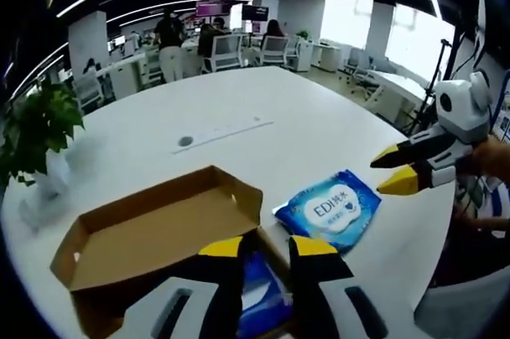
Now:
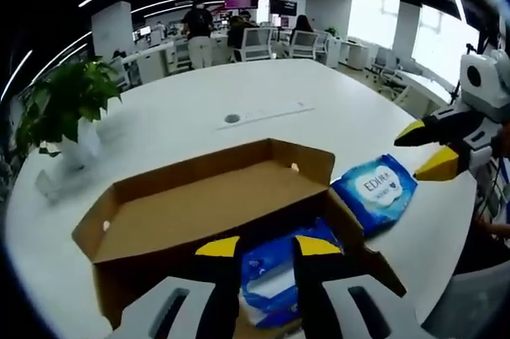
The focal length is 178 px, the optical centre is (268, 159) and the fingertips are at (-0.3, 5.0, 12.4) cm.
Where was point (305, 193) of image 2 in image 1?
[239, 230]
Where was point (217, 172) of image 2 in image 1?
[167, 202]
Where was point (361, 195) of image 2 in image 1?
[310, 222]
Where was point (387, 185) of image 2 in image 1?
[341, 207]
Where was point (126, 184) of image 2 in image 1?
[90, 217]
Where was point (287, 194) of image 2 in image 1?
[226, 228]
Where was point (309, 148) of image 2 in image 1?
[243, 183]
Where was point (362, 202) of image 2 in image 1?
[310, 231]
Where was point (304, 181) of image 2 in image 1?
[240, 215]
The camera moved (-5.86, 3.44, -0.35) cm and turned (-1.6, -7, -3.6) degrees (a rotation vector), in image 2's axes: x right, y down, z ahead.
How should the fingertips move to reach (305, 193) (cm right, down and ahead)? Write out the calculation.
Same point in image 1: (239, 230)
Lens distortion: too large to triangulate
Estimated depth ≈ 18.6 cm
Right of the camera = (x - centre x) · depth / focal length = (305 - 268) · 18.6 / 178 = 3.9 cm
Down from the camera = (y - centre y) · depth / focal length = (193 - 159) · 18.6 / 178 = 3.6 cm
From the fingertips = (right, down, depth) - fingertips = (3.9, 3.6, 18.6) - (-0.3, 5.0, 12.4) = (4.2, -1.4, 6.2) cm
Between the fingers? no
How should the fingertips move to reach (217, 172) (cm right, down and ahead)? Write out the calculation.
Same point in image 1: (167, 202)
Lens distortion: too large to triangulate
Estimated depth ≈ 28.8 cm
Right of the camera ≈ -8.5 cm
Down from the camera ≈ 2.2 cm
From the fingertips = (right, down, depth) - fingertips = (-8.5, 2.2, 28.8) - (-0.3, 5.0, 12.4) = (-8.2, -2.8, 16.4) cm
Between the fingers? no
